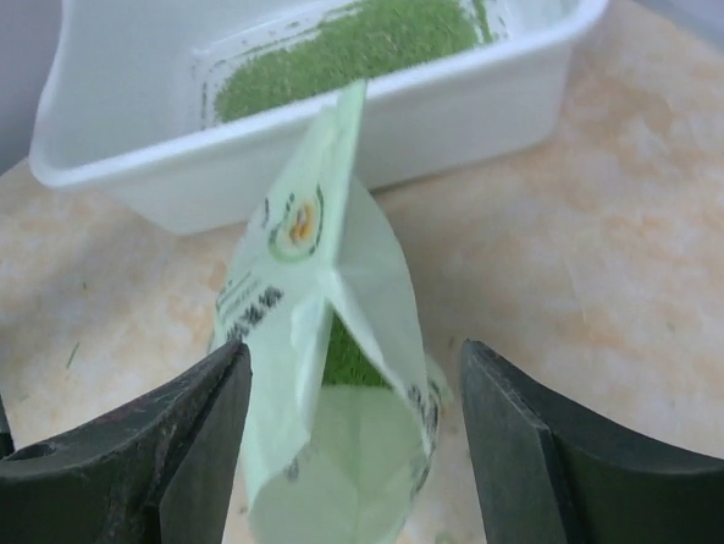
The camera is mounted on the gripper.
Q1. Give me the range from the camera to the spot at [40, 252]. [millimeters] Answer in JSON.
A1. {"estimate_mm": 572}

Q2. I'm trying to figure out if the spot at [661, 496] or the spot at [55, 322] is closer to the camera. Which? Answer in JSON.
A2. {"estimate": "spot at [661, 496]"}

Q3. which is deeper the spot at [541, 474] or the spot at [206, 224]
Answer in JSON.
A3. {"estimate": "spot at [206, 224]"}

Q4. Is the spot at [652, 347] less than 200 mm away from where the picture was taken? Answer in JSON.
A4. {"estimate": false}

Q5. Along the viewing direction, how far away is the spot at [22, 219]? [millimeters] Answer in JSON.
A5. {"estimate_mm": 601}

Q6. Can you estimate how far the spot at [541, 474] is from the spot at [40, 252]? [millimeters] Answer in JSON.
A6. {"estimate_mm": 618}

